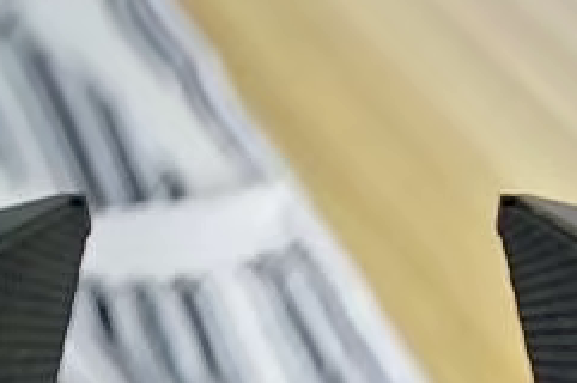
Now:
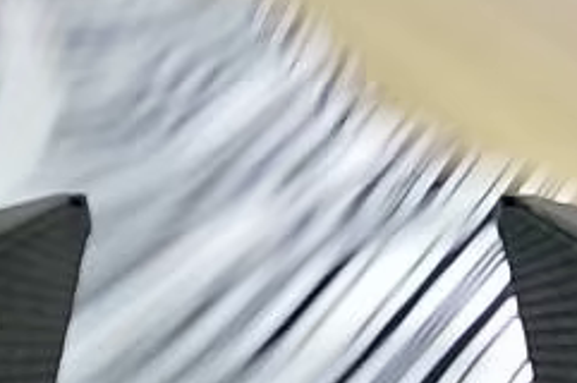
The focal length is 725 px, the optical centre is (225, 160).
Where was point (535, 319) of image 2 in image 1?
on the gripper
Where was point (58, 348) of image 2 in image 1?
on the gripper
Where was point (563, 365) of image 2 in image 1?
on the gripper
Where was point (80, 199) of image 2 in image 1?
on the gripper
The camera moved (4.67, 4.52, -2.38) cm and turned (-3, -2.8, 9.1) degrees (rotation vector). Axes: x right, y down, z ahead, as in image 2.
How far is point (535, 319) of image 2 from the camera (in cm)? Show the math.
Same point in image 1: it moves with the camera, so can't triangulate
Estimated depth ≈ 9.3 cm
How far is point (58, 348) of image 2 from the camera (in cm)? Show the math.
Same point in image 1: it moves with the camera, so can't triangulate
Estimated depth ≈ 9.3 cm
